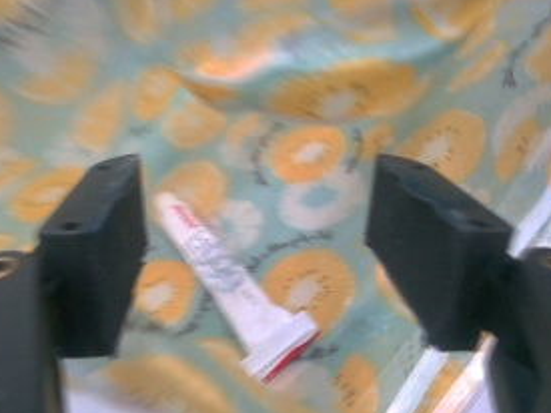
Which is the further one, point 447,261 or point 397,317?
point 397,317

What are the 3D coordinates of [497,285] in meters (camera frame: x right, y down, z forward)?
(0.042, 0.015, 0.087)

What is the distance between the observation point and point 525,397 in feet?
0.248

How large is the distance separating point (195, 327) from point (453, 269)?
0.456 ft

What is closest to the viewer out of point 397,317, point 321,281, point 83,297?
point 83,297

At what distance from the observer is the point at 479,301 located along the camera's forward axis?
8.9 cm

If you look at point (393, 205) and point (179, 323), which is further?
point (179, 323)

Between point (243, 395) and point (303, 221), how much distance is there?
89 mm

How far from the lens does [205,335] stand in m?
0.195

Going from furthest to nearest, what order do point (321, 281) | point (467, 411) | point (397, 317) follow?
1. point (321, 281)
2. point (397, 317)
3. point (467, 411)

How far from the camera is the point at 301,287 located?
0.199 meters

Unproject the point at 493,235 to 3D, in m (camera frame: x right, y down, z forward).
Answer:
(0.041, 0.005, 0.085)

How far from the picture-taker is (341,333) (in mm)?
178

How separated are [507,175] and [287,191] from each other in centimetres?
10.4

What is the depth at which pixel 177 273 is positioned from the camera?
0.218 metres

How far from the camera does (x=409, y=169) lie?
4.33 inches

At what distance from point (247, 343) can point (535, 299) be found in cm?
13.2

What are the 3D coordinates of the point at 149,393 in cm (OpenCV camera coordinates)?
(-5.5, 8.2, 18.3)

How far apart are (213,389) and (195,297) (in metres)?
0.046

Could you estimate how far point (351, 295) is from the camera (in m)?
0.186

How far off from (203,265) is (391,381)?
0.103m

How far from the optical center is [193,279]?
0.214 meters

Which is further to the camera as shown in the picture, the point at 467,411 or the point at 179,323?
the point at 179,323
